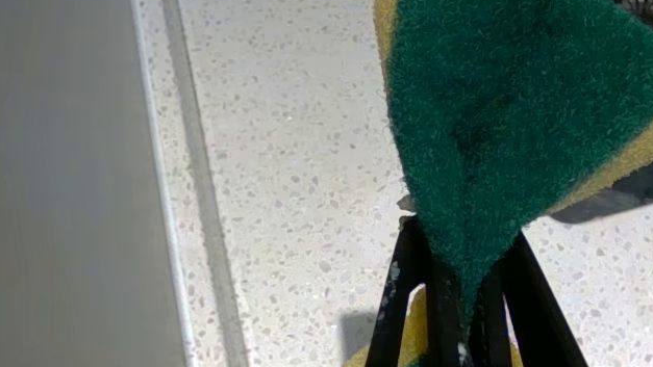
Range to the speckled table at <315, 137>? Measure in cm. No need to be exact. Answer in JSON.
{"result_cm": 37}
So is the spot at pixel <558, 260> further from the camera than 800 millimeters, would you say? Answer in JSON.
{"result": false}
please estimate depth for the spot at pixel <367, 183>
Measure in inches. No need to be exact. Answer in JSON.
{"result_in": 14}
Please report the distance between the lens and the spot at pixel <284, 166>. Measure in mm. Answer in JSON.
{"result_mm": 363}
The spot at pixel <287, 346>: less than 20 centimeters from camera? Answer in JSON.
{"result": false}
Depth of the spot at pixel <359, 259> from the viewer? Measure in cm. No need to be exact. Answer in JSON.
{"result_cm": 33}
